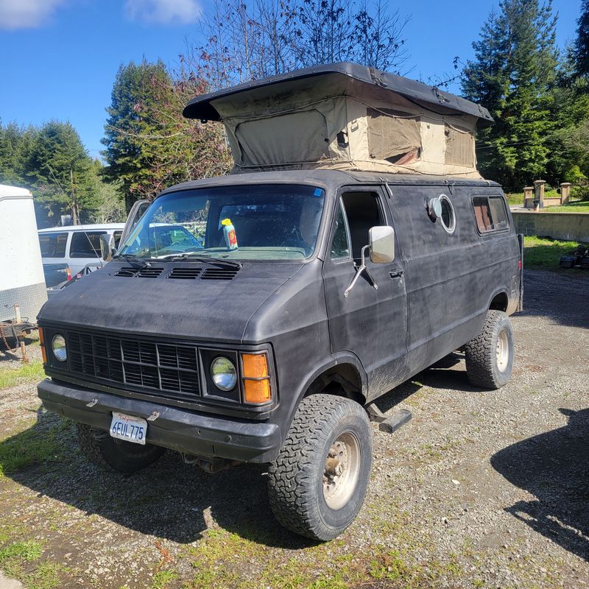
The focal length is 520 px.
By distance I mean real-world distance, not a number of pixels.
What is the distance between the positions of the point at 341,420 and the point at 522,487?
5.61 feet

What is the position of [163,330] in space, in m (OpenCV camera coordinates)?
(-0.79, 0.21, 3.14)

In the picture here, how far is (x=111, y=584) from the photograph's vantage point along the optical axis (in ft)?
10.2

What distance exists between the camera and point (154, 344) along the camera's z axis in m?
3.19

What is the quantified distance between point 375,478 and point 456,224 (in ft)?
8.91

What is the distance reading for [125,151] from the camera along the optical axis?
33000mm

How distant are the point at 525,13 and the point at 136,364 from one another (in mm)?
56378

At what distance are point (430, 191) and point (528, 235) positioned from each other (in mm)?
22920

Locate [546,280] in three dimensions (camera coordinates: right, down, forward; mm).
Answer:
(6922, -394, 14328)

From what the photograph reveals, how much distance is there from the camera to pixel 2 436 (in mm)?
5250

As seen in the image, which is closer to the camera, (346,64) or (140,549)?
(140,549)

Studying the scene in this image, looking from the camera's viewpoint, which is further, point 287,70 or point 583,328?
point 287,70

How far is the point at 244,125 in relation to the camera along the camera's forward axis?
5.39 m

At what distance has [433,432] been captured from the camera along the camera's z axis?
16.6ft

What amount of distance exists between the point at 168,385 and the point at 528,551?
2.47 m

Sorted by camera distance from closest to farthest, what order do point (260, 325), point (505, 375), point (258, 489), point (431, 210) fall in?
point (260, 325) → point (258, 489) → point (431, 210) → point (505, 375)

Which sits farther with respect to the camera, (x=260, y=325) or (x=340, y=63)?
(x=340, y=63)

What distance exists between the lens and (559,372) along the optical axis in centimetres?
672

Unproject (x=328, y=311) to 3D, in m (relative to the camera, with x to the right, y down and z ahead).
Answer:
(0.23, 0.11, 3.44)

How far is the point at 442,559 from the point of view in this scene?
10.6ft

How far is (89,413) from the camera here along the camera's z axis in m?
3.49

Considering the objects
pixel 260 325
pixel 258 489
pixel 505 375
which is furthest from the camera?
pixel 505 375

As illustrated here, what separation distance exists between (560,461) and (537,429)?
649mm
